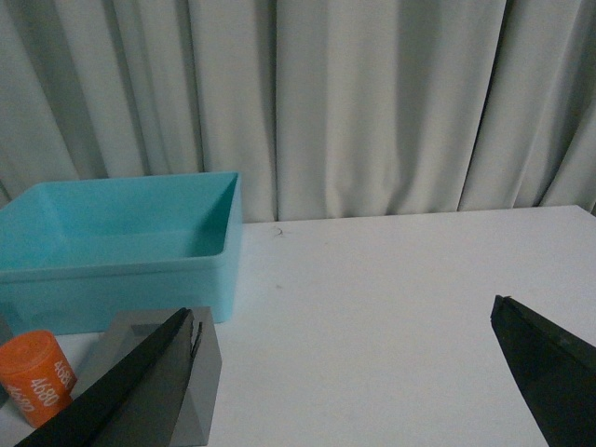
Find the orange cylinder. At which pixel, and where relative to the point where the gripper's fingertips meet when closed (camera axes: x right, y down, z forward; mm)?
(37, 377), offset (-224, 102, 204)

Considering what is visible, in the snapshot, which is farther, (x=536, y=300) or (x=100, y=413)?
(x=536, y=300)

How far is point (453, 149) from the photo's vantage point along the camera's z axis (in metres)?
0.589

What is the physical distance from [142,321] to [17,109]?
0.396m

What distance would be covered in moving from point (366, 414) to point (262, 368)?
0.114 meters

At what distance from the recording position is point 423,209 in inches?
25.79

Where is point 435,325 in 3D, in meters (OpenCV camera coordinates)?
(0.160, 0.114, 0.432)

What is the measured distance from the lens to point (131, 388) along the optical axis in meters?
0.070

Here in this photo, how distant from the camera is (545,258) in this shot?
21.06 inches

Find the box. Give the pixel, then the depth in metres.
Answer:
[116, 246], 0.592 metres

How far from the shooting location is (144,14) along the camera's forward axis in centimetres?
45.7

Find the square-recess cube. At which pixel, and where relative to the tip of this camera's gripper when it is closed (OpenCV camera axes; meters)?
[200, 373], offset (-0.095, 0.107, 0.227)

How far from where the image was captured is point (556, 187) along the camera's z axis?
63.8 cm

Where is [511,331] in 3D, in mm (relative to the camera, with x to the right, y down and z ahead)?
(54, 26, 93)

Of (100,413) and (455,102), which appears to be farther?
(455,102)

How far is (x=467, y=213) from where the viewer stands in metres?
0.650

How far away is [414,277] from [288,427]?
267mm

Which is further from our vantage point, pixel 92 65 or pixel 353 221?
pixel 353 221

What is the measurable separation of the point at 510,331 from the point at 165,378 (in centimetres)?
8.4

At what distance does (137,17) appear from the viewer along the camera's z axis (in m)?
0.464
